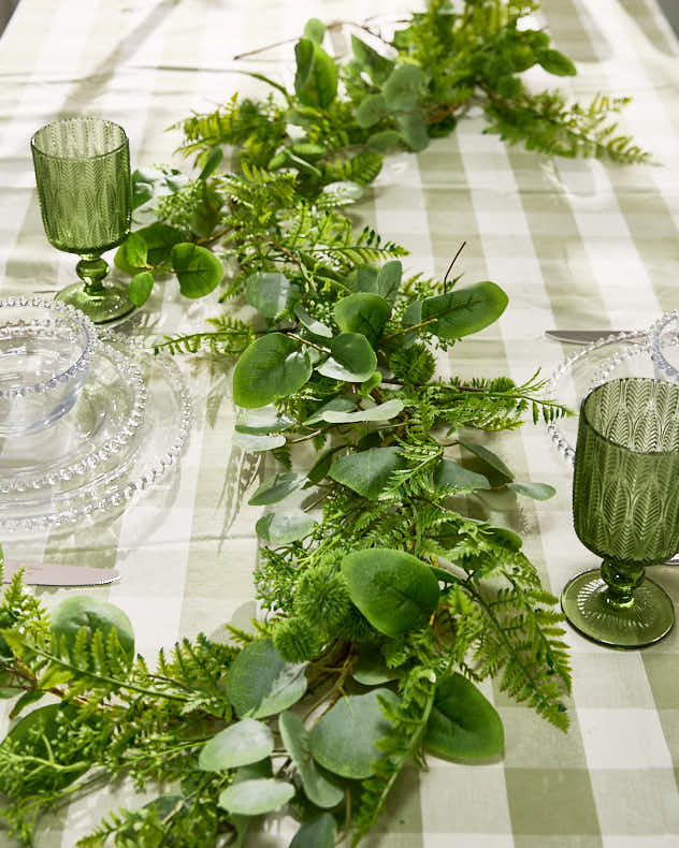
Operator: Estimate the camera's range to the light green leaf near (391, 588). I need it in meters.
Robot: 0.958 meters
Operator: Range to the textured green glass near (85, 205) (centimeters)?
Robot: 126.3 centimeters
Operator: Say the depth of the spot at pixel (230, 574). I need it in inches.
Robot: 42.6 inches
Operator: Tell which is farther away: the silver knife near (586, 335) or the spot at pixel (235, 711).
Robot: the silver knife near (586, 335)
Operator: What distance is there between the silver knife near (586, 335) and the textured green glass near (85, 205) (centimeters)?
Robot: 42.7 centimeters
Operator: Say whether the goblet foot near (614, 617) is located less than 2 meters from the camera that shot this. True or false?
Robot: true
